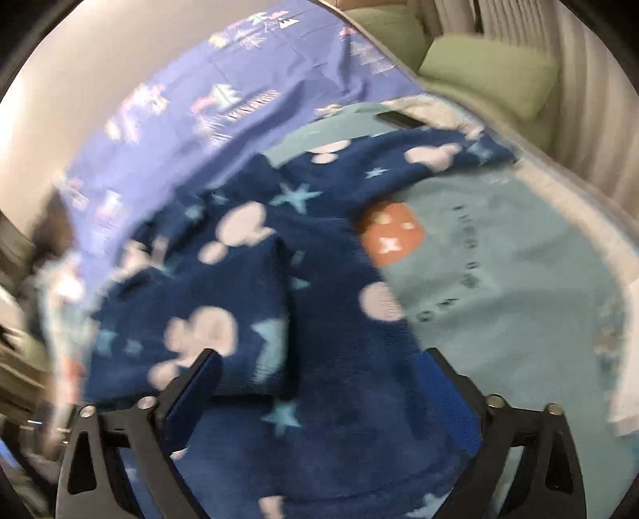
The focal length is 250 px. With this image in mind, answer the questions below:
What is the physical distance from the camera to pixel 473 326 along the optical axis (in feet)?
0.438

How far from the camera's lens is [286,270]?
0.559 feet

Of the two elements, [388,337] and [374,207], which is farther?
[374,207]

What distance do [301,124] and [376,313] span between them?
0.593m

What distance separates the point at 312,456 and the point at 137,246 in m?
0.357

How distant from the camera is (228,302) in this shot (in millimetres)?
159

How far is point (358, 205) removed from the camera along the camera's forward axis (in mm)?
200

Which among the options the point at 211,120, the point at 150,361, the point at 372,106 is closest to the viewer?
the point at 150,361

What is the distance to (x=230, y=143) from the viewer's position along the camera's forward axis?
21.51 inches

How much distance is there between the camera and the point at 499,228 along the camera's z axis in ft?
0.594

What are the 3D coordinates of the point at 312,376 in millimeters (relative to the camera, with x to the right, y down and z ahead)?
(-5, 52, 127)

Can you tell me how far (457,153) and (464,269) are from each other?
7.27 inches

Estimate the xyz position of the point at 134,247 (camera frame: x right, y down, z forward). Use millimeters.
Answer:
(-280, -49, 287)

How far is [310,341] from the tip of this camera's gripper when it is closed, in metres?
0.012

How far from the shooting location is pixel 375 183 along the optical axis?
0.217 meters

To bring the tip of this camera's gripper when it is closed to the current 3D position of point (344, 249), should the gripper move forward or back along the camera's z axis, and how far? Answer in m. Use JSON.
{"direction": "forward", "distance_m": 0.040}

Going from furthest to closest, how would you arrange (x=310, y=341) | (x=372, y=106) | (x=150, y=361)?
(x=372, y=106), (x=150, y=361), (x=310, y=341)

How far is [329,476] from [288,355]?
73 millimetres

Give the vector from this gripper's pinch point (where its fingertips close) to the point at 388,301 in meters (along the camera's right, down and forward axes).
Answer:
(0.037, -0.024, 0.008)

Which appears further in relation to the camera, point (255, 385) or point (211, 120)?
point (211, 120)

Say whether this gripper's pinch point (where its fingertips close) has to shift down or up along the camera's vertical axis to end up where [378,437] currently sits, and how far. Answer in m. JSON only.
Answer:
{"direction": "down", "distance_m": 0.038}

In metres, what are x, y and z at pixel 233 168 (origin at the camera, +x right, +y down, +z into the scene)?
(-0.224, -0.282, 0.547)

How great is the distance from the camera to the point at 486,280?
151mm

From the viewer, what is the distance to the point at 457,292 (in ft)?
0.491

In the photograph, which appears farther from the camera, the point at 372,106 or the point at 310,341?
the point at 372,106

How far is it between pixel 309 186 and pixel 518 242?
8.29 inches

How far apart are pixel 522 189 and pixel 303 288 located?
29.8cm
